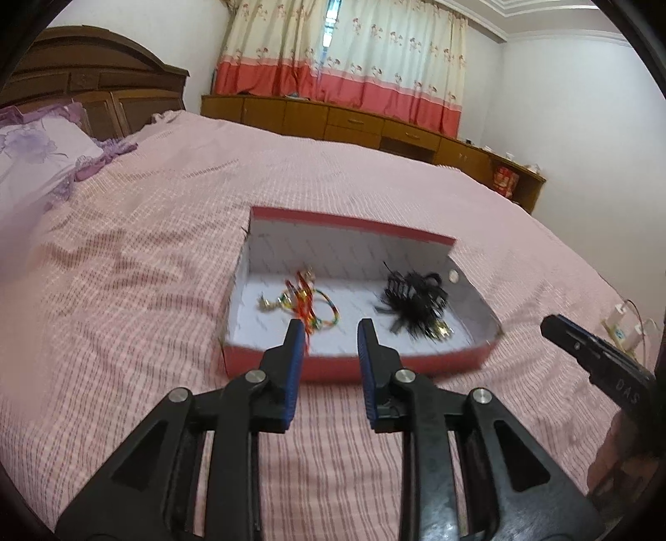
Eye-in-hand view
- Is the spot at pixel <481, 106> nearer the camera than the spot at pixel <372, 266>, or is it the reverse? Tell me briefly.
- Going with the spot at pixel <372, 266>.
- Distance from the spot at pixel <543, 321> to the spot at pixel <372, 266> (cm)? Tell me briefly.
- approx 22.5 cm
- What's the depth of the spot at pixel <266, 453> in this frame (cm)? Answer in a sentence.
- It's about 13.6 cm away.
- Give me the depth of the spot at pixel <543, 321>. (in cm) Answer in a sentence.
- It's roughly 13.7 cm from the lens.
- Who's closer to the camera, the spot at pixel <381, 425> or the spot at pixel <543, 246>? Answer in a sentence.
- I'd say the spot at pixel <381, 425>.
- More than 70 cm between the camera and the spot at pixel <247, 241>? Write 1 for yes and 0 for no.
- 0
